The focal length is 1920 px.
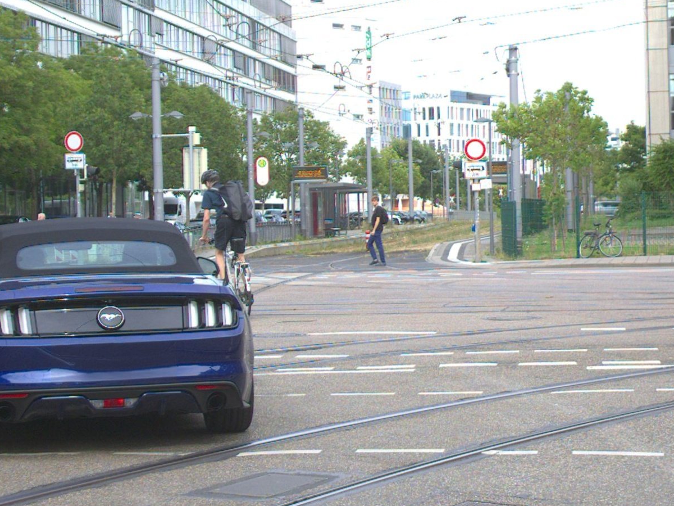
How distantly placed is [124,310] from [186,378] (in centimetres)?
51

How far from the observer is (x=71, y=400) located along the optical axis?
1077cm

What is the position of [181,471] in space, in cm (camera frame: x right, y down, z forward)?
(-84, 117, 1040)

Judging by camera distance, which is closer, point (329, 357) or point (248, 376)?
point (248, 376)

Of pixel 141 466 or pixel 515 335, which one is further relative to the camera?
pixel 515 335

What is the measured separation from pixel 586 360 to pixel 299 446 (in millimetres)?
5805

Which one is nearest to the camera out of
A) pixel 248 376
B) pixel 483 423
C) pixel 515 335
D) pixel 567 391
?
pixel 248 376

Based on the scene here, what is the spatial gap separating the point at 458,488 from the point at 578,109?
4660 centimetres

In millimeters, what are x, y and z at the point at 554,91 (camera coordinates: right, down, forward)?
(6472, -4765, 57144)

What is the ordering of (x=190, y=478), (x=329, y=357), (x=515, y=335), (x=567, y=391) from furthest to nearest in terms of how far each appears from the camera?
(x=515, y=335), (x=329, y=357), (x=567, y=391), (x=190, y=478)

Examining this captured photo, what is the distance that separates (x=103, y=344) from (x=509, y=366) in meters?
6.15

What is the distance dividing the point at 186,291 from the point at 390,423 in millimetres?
2118

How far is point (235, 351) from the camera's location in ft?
36.1

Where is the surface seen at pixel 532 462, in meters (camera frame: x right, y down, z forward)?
(1.08, 1.15, 10.62)

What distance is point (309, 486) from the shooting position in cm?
979

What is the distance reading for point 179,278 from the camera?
37.5 ft

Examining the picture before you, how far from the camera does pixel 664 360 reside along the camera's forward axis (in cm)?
1648

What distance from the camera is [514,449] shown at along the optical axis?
36.2 ft

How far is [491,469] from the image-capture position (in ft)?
34.0

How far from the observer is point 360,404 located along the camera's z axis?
13578 mm

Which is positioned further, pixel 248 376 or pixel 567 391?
pixel 567 391

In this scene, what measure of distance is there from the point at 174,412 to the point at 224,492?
1.49 meters

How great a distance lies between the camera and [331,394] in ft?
47.1
